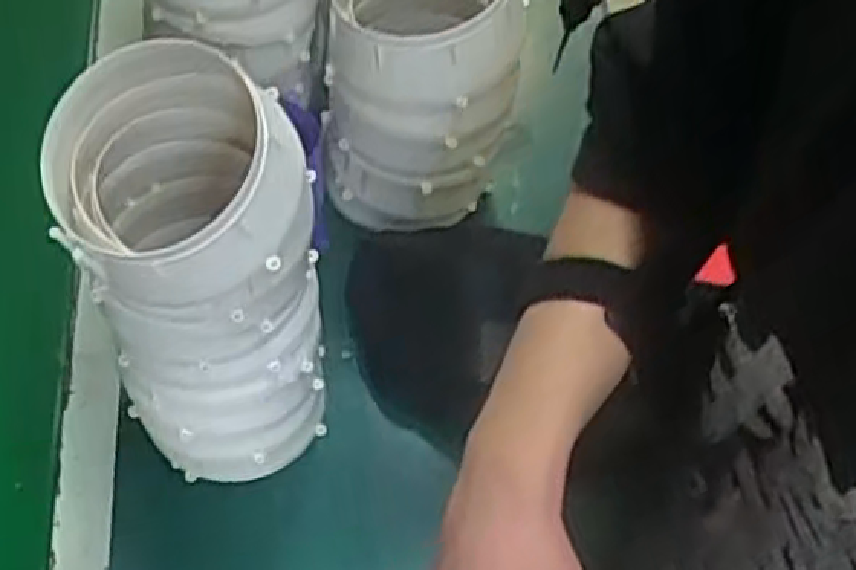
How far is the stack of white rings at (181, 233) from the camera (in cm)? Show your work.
Edge pixels: (114, 50), (293, 462)
Actual size ~ 26.5 cm
Size in the image = sqrt((293 - 114)**2 + (462 - 50)**2) = 449 px
Focal length ~ 1070 px
Distance from the camera = focal length * actual size / size in the image = 1070 * 26.5 / 449 = 63.2 cm
